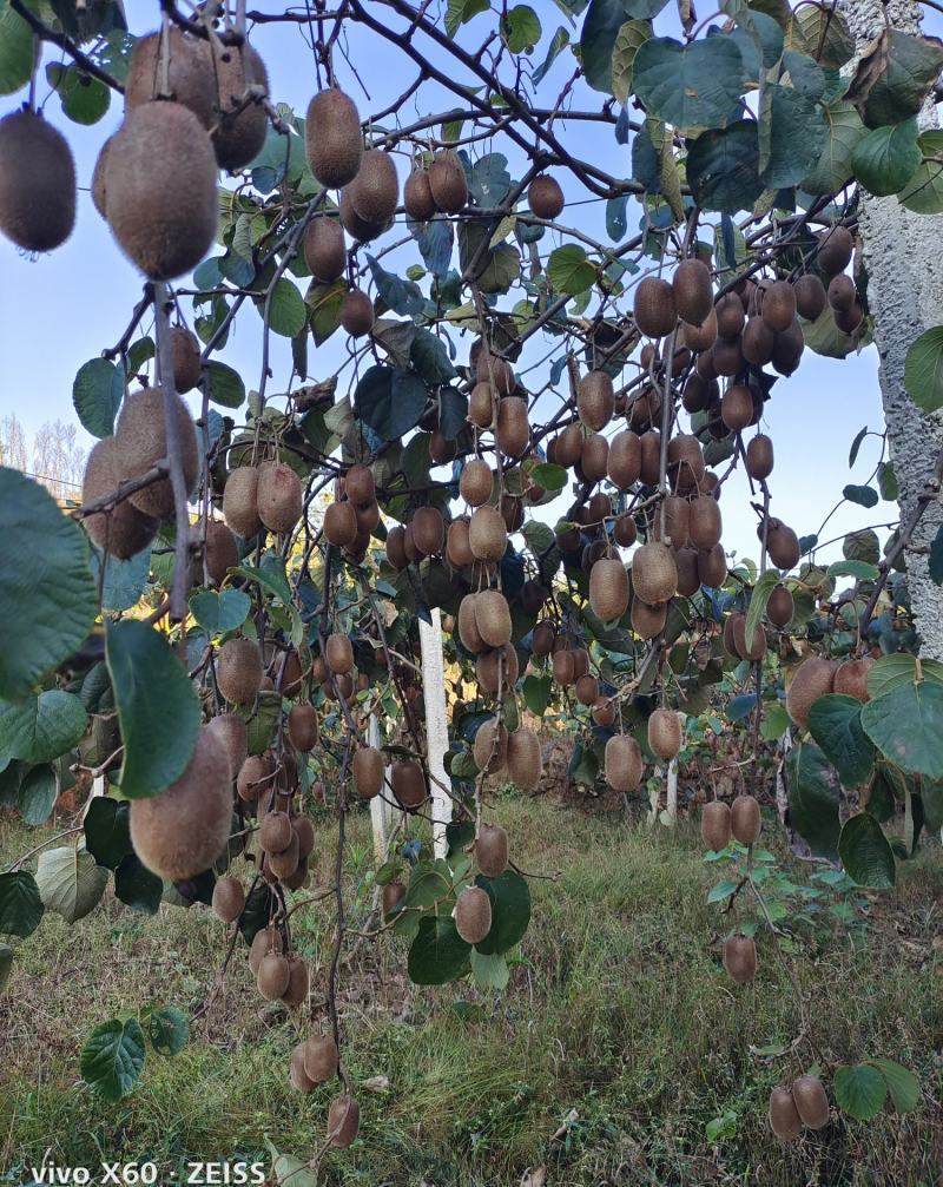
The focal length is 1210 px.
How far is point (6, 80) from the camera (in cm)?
66.7
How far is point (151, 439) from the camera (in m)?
0.573
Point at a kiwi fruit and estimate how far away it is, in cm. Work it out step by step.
Position in the image: (162, 191)
Opposite edges: (155, 101), (166, 279)
Size in the image = sqrt((166 - 155)^2 + (279 - 101)^2) = 178 px
Physical size: about 7.5 cm
Distance = focal length * physical size / size in the image = 1210 * 7.5 / 178 = 51.0 cm
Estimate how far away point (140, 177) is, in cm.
50.0
